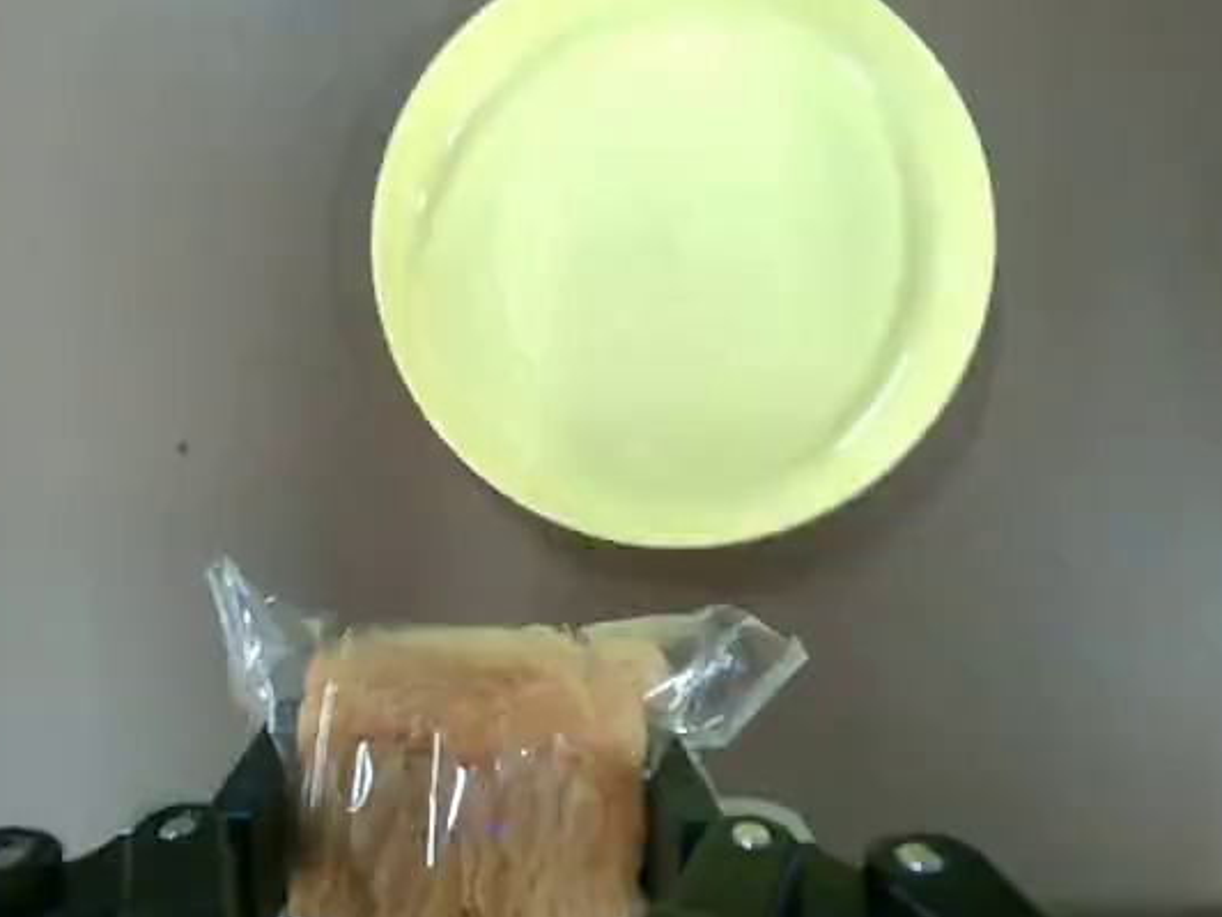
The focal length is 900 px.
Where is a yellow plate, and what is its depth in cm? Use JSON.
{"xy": [687, 233], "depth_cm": 28.1}
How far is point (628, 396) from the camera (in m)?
0.281
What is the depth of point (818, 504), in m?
0.266
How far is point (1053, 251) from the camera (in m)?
0.277
